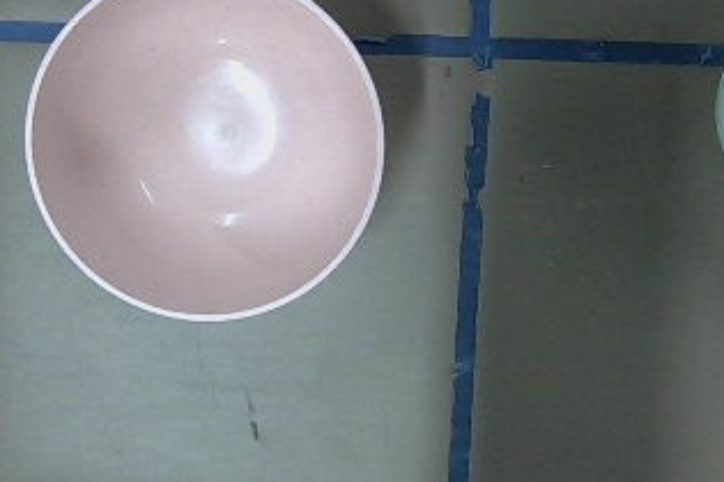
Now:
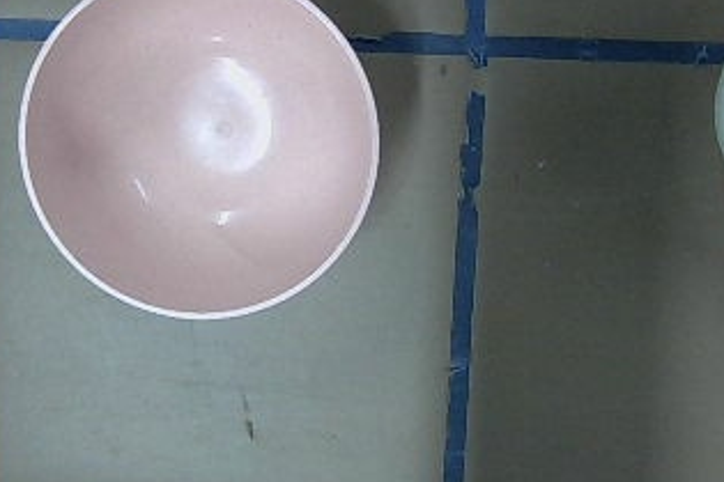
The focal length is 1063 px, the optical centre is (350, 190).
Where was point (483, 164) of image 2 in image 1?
[488, 165]
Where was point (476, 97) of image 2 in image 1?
[481, 99]
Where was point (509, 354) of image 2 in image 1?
[512, 355]
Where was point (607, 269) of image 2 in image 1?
[611, 270]
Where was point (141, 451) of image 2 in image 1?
[145, 452]
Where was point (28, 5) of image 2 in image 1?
[34, 8]
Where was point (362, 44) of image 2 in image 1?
[366, 46]
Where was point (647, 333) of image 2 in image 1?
[650, 335]
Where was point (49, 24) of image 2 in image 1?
[55, 26]
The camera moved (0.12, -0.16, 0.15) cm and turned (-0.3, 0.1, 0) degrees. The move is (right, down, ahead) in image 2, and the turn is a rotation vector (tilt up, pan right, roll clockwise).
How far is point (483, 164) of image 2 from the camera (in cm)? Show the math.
Match in image 1: (488, 165)
Lens distortion: small
With the camera's turn undone = (488, 165) rotated by (0.3, -0.1, 0) degrees = (486, 159)
Parallax in y = 159 - 164 = -5 px, too small to triangulate
Estimated depth ≈ 50.3 cm
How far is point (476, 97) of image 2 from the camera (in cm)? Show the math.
Match in image 1: (481, 99)
Lens distortion: small
With the camera's turn undone = (481, 99) rotated by (0.3, -0.1, 0) degrees = (479, 93)
Parallax in y = 93 - 97 = -4 px, too small to triangulate
Estimated depth ≈ 49.9 cm
